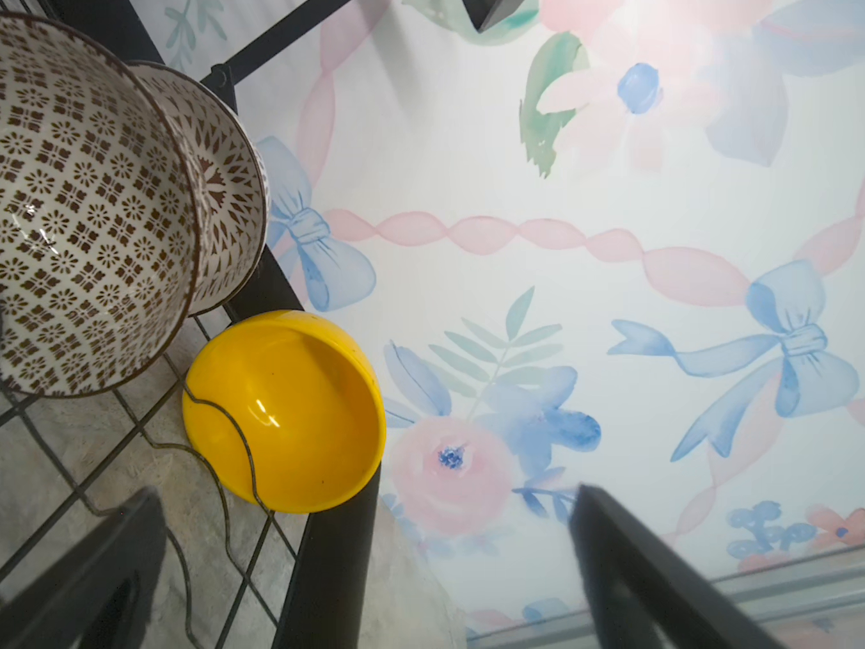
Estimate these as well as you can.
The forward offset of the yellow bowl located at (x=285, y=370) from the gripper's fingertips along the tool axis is 141 mm.
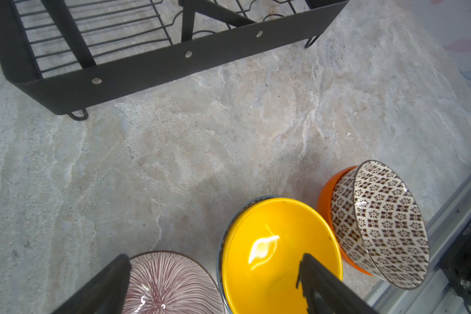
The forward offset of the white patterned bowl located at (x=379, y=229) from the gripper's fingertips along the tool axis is 100 mm.
